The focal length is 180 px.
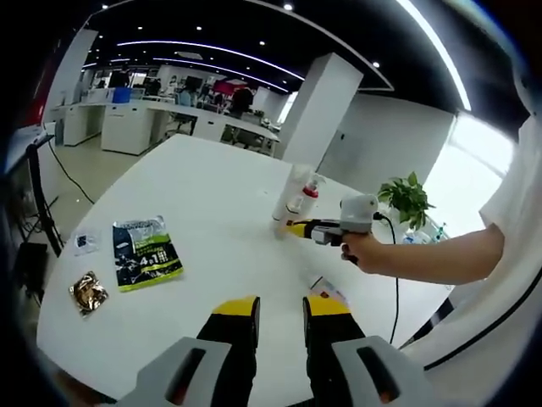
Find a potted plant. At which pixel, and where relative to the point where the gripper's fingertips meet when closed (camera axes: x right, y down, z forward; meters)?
[406, 200], offset (0.743, -0.137, 0.722)

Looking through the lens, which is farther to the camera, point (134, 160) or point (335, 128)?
point (335, 128)

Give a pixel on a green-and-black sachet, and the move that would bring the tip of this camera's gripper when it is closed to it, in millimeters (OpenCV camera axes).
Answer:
(146, 251), offset (-223, 10, 114)

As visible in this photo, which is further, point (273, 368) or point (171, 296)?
point (171, 296)

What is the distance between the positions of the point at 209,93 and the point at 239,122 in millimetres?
2183

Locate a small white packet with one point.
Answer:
(83, 242)

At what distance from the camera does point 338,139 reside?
11.199 feet

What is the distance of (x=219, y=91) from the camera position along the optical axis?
3.60 meters

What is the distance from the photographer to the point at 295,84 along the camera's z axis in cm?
461.0

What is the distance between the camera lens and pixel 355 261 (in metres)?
0.35

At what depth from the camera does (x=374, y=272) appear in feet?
0.99

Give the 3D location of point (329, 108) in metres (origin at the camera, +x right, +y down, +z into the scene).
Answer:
(0.788, -1.696, 2.394)

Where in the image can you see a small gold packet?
[87, 292]

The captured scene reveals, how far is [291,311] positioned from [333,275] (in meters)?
0.17

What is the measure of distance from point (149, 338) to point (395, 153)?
3.16 metres

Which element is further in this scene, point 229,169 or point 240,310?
point 229,169

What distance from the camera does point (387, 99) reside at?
2.37 meters

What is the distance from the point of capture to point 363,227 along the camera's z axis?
311 millimetres

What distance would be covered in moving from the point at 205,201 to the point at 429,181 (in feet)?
8.80

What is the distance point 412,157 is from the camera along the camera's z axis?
201.6 cm

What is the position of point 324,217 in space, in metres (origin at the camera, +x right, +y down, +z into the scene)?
(0.174, 0.008, 0.669)
